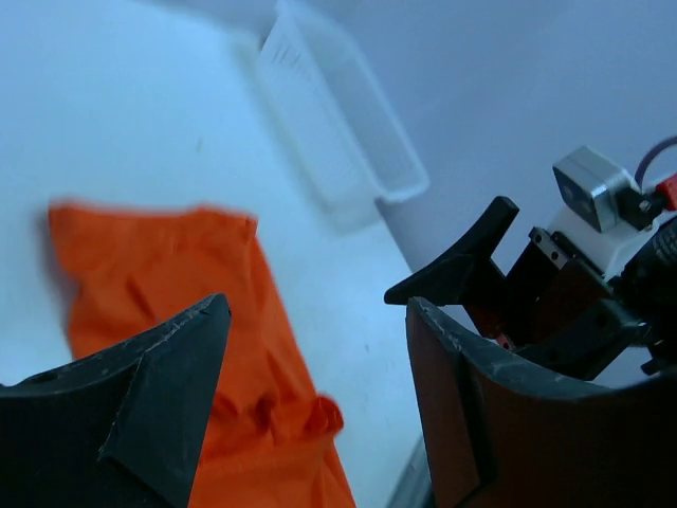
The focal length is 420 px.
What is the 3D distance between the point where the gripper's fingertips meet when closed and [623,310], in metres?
0.19

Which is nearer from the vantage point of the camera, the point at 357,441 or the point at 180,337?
the point at 180,337

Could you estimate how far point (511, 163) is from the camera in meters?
0.75

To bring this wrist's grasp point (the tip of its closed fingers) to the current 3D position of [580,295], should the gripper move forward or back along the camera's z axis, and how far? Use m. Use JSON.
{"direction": "forward", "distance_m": 0.112}

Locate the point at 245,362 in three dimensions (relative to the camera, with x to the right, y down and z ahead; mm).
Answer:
(-79, 97, 386)

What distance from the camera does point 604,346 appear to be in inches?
9.03

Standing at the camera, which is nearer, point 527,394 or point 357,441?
point 527,394

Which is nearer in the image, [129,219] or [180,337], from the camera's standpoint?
[180,337]

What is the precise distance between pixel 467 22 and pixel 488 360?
0.81 meters

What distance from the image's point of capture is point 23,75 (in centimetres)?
36.6

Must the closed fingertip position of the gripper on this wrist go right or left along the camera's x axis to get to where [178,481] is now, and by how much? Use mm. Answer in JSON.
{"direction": "left", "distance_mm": 34}

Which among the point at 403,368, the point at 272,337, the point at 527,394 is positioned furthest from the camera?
the point at 403,368

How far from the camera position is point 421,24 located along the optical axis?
2.505 feet

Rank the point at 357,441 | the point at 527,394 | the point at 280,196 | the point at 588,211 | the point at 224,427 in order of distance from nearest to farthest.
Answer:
1. the point at 527,394
2. the point at 588,211
3. the point at 224,427
4. the point at 357,441
5. the point at 280,196

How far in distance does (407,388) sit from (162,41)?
0.60 meters

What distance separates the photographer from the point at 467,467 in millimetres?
83

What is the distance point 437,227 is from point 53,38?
0.67 m

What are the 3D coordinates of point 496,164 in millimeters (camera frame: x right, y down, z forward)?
(307, -173, 763)

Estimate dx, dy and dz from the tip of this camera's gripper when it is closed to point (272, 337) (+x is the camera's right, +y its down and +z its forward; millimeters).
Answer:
(-55, 66, 286)

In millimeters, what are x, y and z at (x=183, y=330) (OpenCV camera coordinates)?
(-39, 19, 109)

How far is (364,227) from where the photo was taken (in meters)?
0.76

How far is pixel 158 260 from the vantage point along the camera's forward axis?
36.5 centimetres

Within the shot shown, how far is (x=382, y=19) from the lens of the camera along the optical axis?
793 millimetres

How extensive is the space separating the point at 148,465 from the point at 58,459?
3.0 cm

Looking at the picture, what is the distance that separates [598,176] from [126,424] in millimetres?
271

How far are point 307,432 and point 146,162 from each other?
0.32 m

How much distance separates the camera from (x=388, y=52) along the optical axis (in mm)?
803
